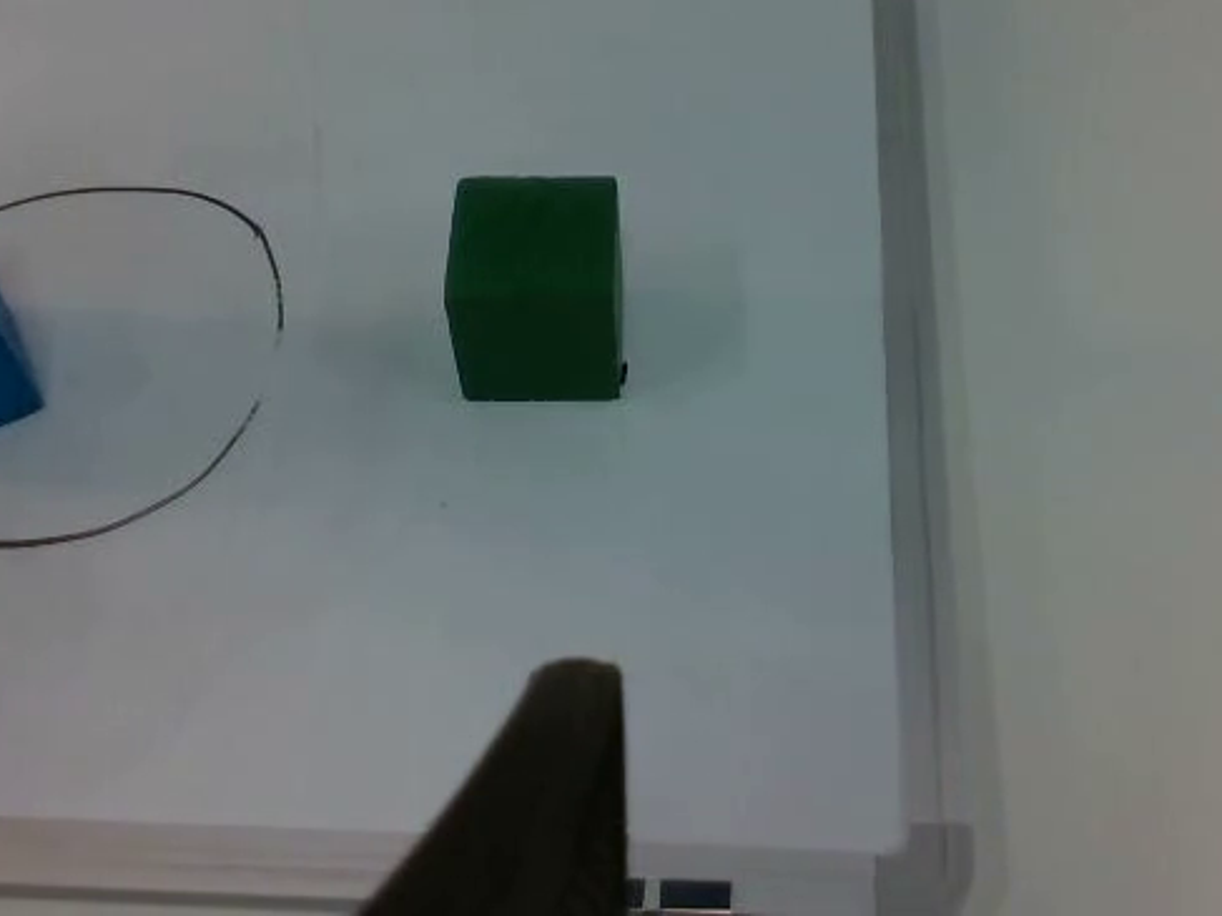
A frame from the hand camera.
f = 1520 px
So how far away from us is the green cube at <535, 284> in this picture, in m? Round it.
0.43 m

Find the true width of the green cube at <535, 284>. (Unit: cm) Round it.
5 cm

